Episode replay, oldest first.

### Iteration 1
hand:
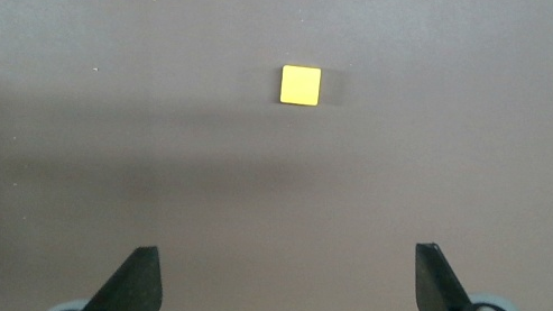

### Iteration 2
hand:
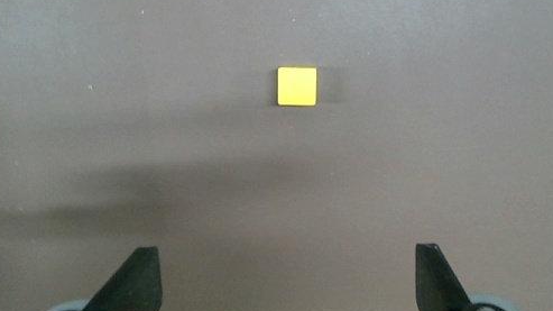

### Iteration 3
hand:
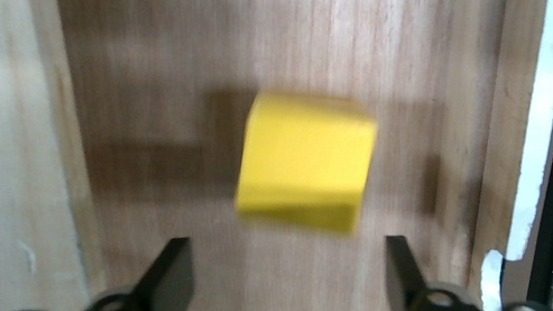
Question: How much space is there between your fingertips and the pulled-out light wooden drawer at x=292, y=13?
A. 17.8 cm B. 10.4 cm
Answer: B. 10.4 cm

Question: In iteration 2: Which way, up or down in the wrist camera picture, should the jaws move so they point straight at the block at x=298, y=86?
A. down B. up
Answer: B. up

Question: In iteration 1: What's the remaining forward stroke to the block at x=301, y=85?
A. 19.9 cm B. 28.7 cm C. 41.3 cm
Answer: C. 41.3 cm

